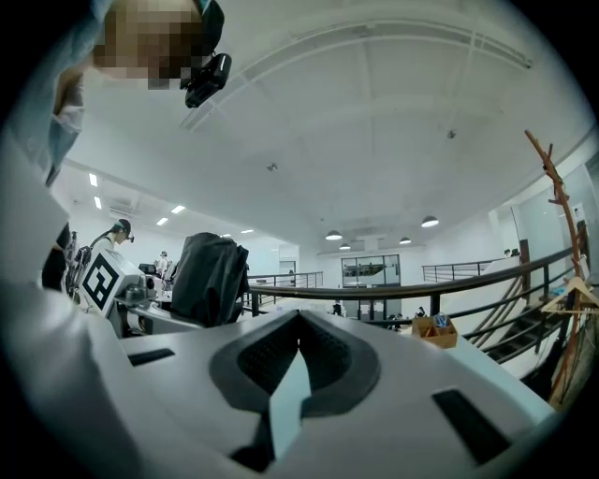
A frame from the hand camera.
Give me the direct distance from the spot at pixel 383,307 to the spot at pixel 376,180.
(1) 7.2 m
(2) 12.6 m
(1) 7.2 m
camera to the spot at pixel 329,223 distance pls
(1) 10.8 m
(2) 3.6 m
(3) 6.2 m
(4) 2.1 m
(3) 6.2 m
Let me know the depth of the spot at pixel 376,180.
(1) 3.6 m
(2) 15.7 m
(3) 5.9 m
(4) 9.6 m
(1) 3.6 m
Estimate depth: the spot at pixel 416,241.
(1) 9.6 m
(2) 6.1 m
(2) 6.1 m
